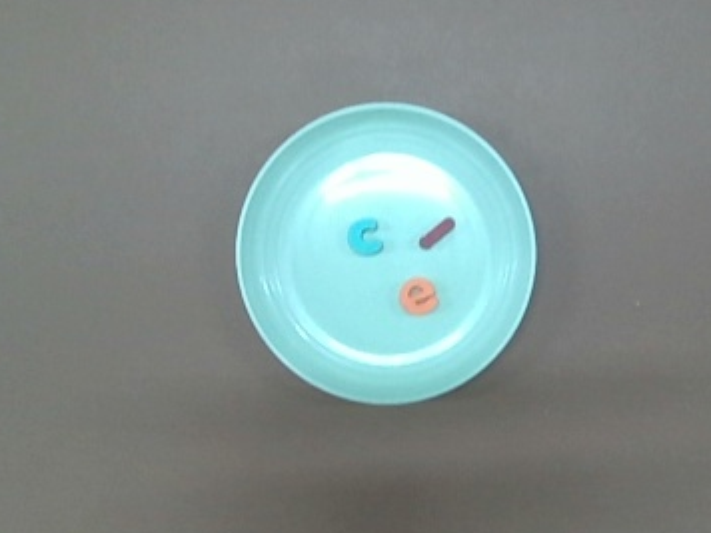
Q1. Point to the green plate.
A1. (x=350, y=326)

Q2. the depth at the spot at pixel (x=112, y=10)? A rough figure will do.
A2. 54 cm.

